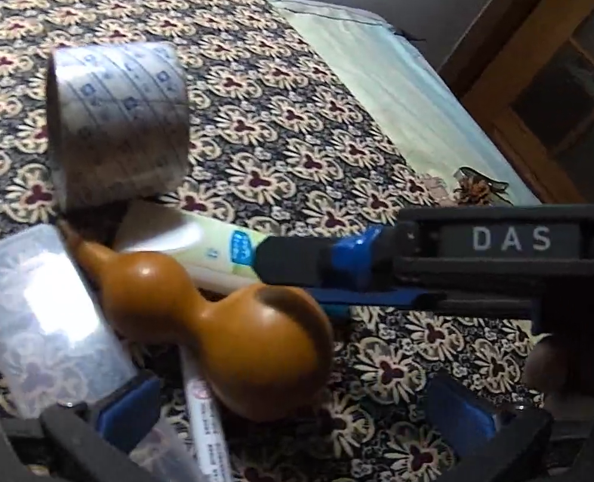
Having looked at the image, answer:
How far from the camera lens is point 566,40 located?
1.065 meters

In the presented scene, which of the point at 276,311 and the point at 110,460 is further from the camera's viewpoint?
the point at 276,311

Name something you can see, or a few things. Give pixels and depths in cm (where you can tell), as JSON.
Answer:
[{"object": "gourd", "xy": [225, 327], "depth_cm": 15.6}, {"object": "pen", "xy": [209, 441], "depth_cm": 16.3}, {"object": "clear plastic case", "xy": [46, 315]}]

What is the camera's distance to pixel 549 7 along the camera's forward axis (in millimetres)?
1059

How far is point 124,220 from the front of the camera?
0.213 m

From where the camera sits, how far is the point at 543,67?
3.785ft

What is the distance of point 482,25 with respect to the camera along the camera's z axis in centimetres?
117.2

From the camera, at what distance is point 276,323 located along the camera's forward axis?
153 millimetres

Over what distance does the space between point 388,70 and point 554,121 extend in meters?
0.794

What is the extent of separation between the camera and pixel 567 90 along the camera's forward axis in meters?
1.122

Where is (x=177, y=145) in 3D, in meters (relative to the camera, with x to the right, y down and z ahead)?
(-0.055, -0.044, 0.197)

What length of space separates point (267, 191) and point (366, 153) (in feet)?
0.346

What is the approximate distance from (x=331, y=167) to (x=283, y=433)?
189 mm

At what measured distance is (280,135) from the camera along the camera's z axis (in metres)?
0.314

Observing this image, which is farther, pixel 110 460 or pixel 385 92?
pixel 385 92

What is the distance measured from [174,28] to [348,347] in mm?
300

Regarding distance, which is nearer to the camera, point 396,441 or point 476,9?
point 396,441

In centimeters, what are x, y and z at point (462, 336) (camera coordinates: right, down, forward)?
(10.9, 6.2, 27.2)
